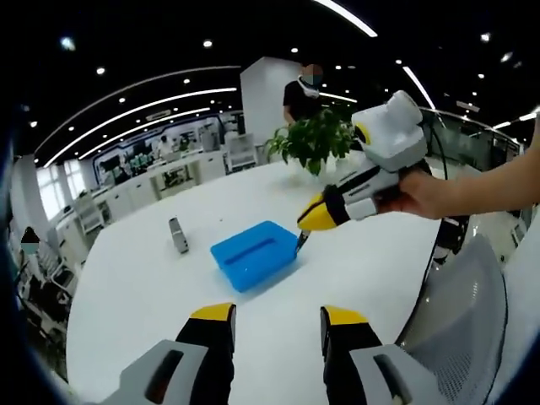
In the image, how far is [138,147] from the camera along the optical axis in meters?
3.780

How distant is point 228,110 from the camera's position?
15.884ft

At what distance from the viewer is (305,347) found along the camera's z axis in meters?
0.221

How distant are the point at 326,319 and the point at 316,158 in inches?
26.91

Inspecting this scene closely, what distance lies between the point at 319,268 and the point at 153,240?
22.02 inches

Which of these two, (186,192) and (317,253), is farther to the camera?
(186,192)

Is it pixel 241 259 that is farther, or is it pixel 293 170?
pixel 293 170

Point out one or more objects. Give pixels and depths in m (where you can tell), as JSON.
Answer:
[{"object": "tweezers", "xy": [299, 241]}, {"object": "container", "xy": [254, 253], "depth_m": 0.425}]

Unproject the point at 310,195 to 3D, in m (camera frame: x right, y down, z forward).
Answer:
(0.119, -0.094, 0.698)

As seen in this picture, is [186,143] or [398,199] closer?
[398,199]

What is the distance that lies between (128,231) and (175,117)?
544.5cm

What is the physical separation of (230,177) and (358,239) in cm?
87.8

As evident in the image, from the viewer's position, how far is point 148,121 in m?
3.731

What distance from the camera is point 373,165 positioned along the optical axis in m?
0.193

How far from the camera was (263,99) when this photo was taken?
2.831 meters

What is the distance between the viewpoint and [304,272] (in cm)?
36.1

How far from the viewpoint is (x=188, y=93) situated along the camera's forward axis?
330.6cm

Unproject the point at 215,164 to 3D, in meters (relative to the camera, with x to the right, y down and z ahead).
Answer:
(-0.998, -0.850, 2.540)
